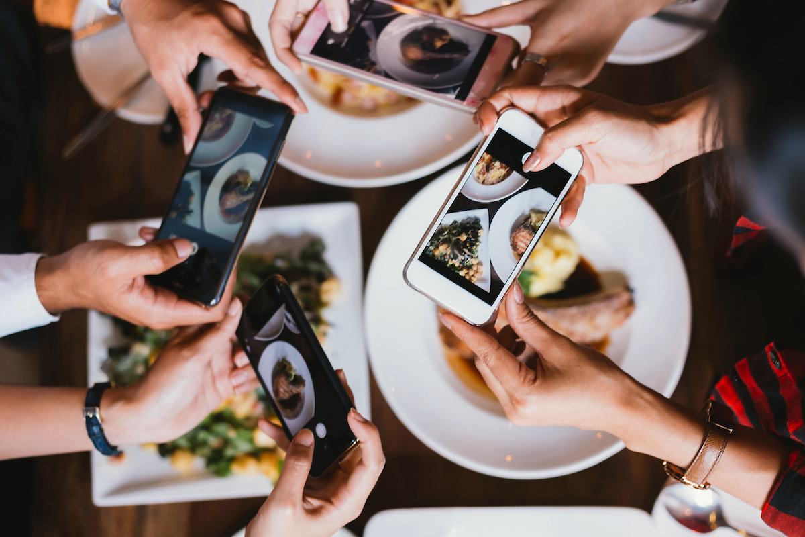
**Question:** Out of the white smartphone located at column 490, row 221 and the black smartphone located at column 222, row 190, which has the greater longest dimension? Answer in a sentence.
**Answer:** Comparing the white smartphone located at column 490, row 221 with the black smartphone located at column 222, row 190 by longest dimension, the larger is the black smartphone.

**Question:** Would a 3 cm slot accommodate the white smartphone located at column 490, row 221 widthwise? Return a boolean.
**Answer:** False

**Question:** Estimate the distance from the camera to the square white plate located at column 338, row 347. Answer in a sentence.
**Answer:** The square white plate located at column 338, row 347 lies at roughly 43.5 cm from the camera.

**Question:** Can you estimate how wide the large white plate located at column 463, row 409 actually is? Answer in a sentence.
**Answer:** The real-world width of the large white plate located at column 463, row 409 is close to 25.4 cm.

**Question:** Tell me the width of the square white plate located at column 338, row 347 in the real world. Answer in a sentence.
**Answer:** The square white plate located at column 338, row 347 has a width of 27.7 cm.

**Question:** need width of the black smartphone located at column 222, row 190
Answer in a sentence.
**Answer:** The physical width of the black smartphone located at column 222, row 190 comes out to 6.2 cm.

